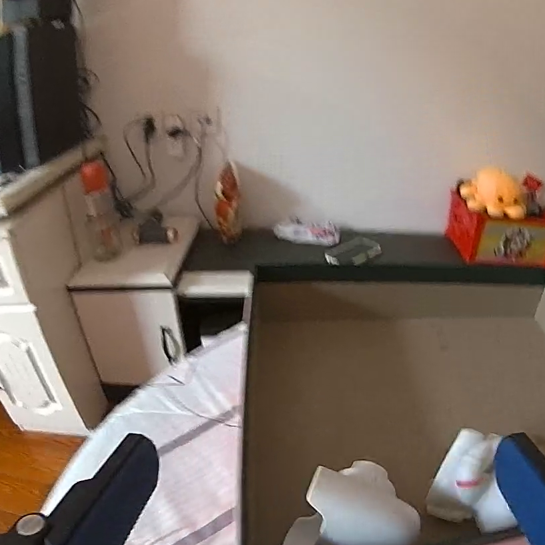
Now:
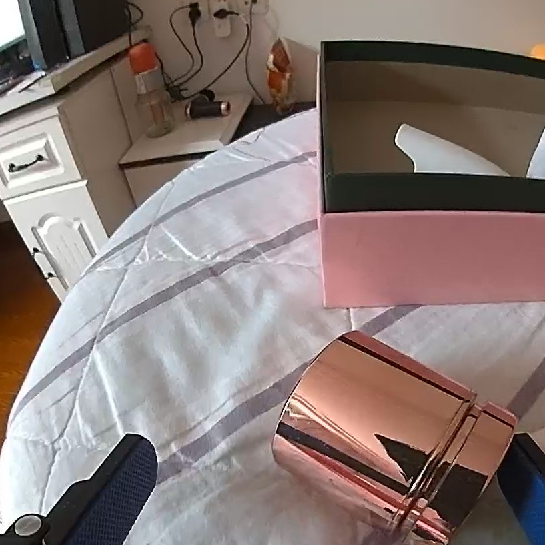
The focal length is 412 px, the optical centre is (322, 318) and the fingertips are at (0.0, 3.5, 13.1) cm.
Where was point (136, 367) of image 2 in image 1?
out of view
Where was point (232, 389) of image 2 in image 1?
out of view
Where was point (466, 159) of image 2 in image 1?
[369, 512]
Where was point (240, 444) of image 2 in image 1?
out of view
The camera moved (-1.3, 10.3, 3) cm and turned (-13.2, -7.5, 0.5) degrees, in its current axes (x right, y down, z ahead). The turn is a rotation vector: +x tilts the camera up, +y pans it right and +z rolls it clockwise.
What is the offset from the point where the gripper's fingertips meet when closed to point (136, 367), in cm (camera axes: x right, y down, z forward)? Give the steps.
In image 1: out of view, so can't triangulate
Estimated depth ≈ 14.3 cm
Right of the camera ≈ -7.0 cm
Down from the camera ≈ 1.8 cm
From the fingertips = (right, down, depth) - fingertips = (-7.0, 1.8, 14.3) - (0.0, 3.5, 13.1) = (-7.0, -1.7, 1.2) cm
Would the fingertips close on that exact spot? no
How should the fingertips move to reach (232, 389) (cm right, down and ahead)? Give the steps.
In image 1: out of view, so can't triangulate
Estimated depth ≈ 13.6 cm
Right of the camera = (x - centre x) * depth / focal length = (232 - 322) * 13.6 / 412 = -3.0 cm
Down from the camera = (y - centre y) * depth / focal length = (389 - 318) * 13.6 / 412 = 2.3 cm
From the fingertips = (right, down, depth) - fingertips = (-3.0, 2.3, 13.6) - (0.0, 3.5, 13.1) = (-3.0, -1.2, 0.5) cm
Would the fingertips close on that exact spot? maybe
